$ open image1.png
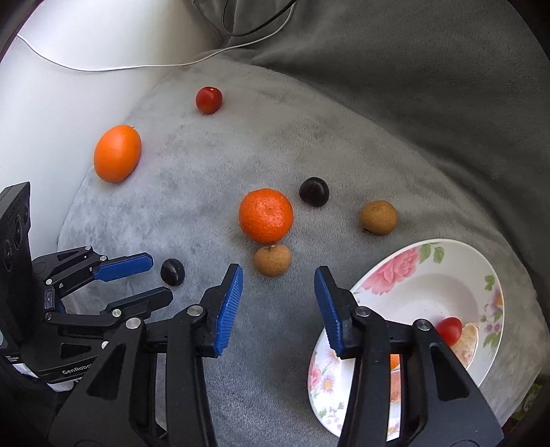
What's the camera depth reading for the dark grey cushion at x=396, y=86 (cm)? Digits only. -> 14.8
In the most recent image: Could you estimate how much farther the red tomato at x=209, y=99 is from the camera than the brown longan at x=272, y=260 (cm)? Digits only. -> 5.6
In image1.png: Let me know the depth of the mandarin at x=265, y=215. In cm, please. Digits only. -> 14.5
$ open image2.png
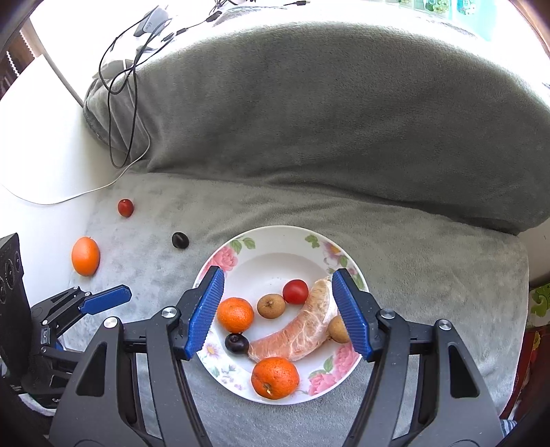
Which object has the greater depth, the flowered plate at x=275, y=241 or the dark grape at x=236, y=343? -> flowered plate
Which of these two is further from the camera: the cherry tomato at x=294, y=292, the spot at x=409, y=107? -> cherry tomato at x=294, y=292
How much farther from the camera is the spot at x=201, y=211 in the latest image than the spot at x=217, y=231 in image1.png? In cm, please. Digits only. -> 10.3
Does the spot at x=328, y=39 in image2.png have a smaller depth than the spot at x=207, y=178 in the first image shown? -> yep
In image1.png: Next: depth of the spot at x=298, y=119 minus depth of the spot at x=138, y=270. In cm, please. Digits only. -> 3.2
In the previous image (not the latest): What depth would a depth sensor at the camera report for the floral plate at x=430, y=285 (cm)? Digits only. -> 12.6
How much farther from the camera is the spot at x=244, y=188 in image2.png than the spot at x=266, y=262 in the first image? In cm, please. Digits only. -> 13.7
